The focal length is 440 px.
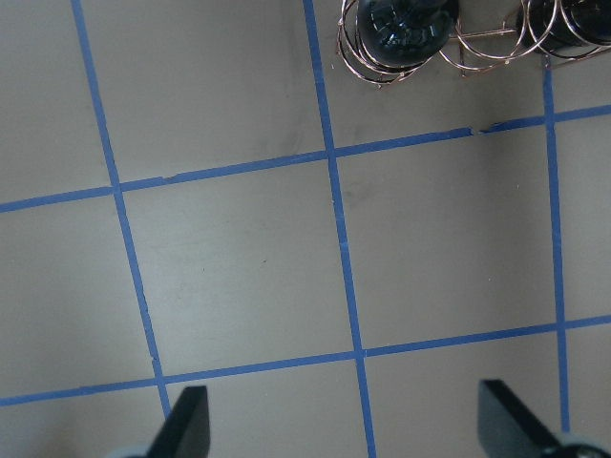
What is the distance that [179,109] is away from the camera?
1.586ft

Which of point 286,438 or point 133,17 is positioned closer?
point 133,17

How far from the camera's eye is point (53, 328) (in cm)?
53.6

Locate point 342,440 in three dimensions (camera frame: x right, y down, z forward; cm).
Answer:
(4.3, 26.4, 55.5)

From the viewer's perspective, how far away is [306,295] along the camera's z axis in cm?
52.0

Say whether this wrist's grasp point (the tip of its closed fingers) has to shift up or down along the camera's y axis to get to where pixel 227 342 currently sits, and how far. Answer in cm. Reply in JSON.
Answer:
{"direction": "down", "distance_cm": 7.8}

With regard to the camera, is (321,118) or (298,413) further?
(298,413)

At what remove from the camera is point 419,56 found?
1.043 ft

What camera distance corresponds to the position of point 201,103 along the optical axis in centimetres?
48.2

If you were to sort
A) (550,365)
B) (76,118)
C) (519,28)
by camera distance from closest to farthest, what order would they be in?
(519,28) → (76,118) → (550,365)

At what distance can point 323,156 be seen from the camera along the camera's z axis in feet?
1.606

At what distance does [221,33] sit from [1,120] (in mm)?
265

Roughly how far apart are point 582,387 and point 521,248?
0.195 m

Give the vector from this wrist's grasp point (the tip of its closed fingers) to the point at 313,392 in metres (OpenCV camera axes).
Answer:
(-0.004, 0.143, 0.383)

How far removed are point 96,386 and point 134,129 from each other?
320 millimetres

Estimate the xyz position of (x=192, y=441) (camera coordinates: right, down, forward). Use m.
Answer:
(-0.033, 0.060, 0.125)

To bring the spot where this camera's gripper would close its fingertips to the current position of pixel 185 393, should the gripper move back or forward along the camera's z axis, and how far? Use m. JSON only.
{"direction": "back", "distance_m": 0.023}

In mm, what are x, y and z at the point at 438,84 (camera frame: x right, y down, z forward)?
(139, -154, 472)

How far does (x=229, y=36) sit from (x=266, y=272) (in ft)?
0.854

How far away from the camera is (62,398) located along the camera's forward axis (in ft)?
1.816

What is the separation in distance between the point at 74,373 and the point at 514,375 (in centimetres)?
53.5

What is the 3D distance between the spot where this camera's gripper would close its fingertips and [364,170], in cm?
35.7

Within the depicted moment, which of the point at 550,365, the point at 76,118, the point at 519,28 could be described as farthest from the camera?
the point at 550,365

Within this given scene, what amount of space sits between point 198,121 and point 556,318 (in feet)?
1.534

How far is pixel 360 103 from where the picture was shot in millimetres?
478

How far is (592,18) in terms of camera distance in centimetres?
33.1

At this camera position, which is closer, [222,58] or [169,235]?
[222,58]
